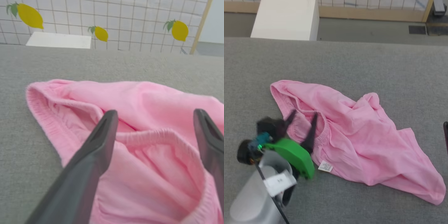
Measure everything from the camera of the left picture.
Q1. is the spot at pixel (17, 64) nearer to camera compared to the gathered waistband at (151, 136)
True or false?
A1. False.

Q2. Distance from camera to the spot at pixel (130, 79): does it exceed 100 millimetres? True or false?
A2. True.

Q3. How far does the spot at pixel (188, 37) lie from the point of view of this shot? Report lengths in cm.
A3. Around 79.5 centimetres.

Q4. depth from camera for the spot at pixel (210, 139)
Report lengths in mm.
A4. Around 75 millimetres.

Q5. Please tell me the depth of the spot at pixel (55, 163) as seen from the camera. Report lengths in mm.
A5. Around 174 millimetres.

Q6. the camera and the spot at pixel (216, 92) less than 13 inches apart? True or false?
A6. True.

